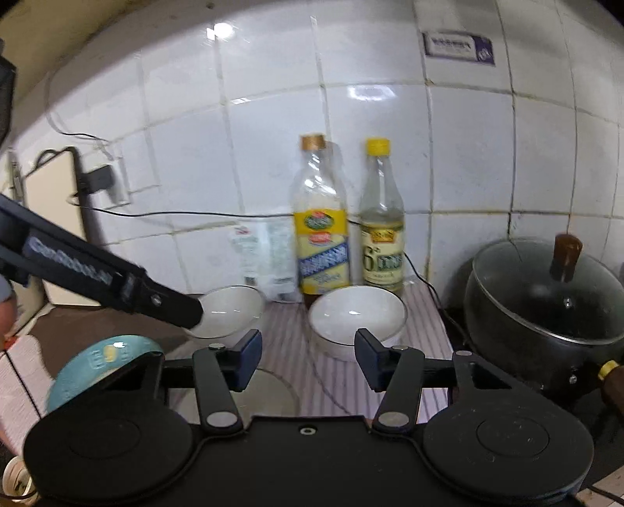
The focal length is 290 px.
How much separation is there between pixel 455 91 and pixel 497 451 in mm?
457

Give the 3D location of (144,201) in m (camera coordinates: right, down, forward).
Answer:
(-0.309, -0.131, 0.479)

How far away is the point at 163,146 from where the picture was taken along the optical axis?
42.5 centimetres

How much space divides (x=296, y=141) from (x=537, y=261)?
41.1 cm

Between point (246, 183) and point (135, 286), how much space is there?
36.9 cm

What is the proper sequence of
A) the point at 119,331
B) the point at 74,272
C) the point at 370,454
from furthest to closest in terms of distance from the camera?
the point at 119,331
the point at 74,272
the point at 370,454

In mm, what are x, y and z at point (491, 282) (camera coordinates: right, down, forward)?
(247, 17, 335)

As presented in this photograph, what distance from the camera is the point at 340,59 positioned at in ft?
1.104

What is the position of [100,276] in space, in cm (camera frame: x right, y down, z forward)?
(-8.0, 0.2, 9.3)

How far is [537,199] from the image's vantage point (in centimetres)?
38.2

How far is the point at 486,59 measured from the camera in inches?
11.54

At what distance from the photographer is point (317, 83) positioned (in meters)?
0.359

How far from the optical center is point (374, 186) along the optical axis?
38.1 cm

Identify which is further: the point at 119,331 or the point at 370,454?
the point at 119,331

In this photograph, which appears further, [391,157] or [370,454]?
[391,157]

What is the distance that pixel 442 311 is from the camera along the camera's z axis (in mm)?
480

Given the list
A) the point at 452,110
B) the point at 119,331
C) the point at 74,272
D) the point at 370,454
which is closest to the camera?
the point at 370,454

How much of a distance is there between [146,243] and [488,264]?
602 mm

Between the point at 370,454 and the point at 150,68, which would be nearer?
the point at 370,454

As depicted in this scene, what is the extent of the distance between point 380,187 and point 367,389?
25.9 centimetres

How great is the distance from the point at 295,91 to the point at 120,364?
0.474 metres

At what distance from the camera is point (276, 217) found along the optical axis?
1.510 ft

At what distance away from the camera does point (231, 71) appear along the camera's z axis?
35.8 cm
